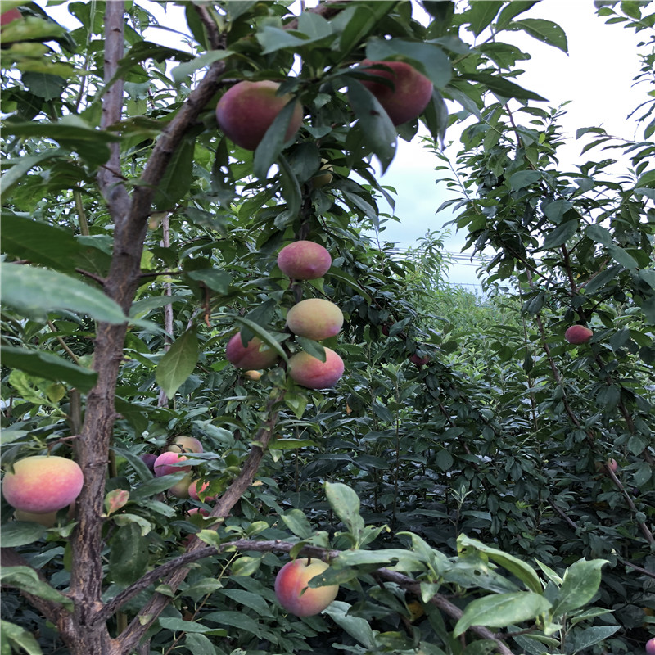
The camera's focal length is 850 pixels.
Ignore everything else; how wide is the pointed leaf at <178, 363>?
(A) 0.03 metres (B) 0.01 metres

A

Hey, which is nearer the camera, the green leaf at <502, 610> or the pointed leaf at <178, 363>?
(A) the pointed leaf (B) the green leaf

B

